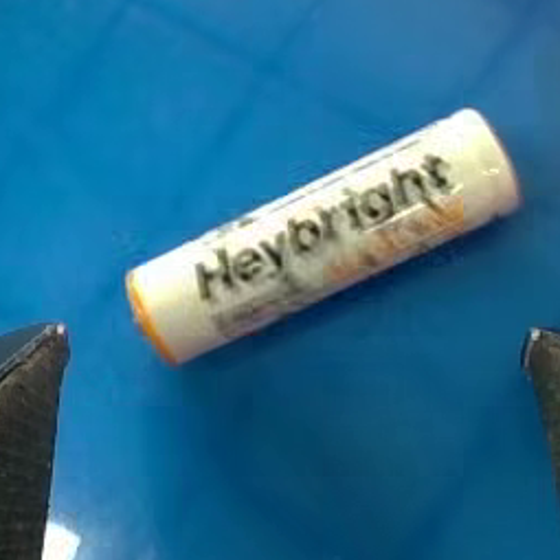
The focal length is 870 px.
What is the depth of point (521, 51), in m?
0.12
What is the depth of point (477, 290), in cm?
11.0
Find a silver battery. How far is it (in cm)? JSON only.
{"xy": [326, 236], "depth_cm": 10.7}
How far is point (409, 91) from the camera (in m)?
0.12
